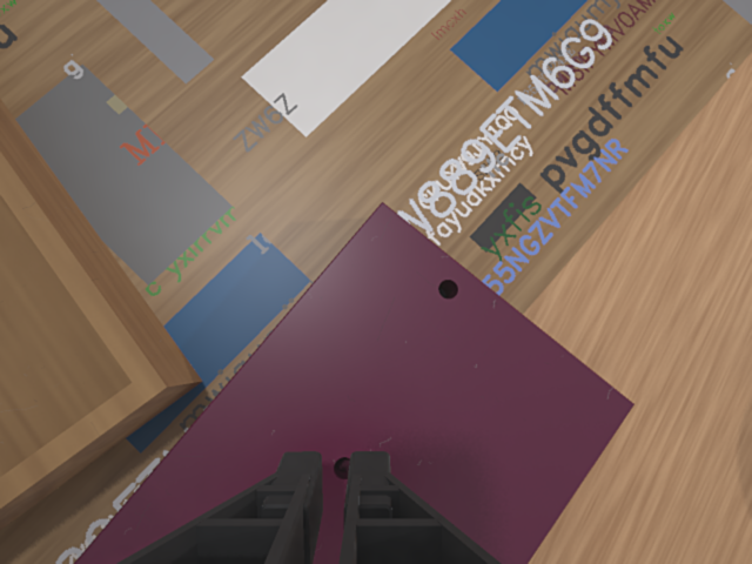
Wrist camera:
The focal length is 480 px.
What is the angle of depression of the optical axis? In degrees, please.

80°

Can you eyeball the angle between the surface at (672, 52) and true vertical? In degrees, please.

90°

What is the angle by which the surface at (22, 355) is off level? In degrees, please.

0°

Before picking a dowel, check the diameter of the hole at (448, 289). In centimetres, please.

0.6 cm

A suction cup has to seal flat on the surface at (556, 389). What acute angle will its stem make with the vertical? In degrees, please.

0°

